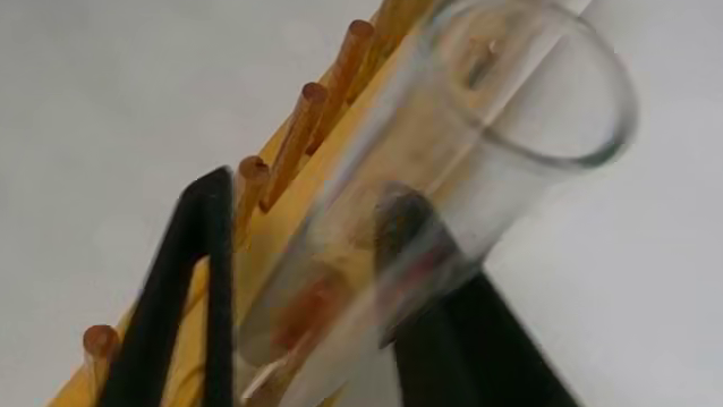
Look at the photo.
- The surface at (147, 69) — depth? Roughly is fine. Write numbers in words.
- Twenty-eight centimetres.
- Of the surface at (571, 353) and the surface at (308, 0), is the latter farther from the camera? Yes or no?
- Yes.
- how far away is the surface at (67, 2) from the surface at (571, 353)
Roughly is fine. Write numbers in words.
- Twenty-four centimetres.
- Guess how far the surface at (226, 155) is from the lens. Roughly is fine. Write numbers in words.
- Twenty-seven centimetres.
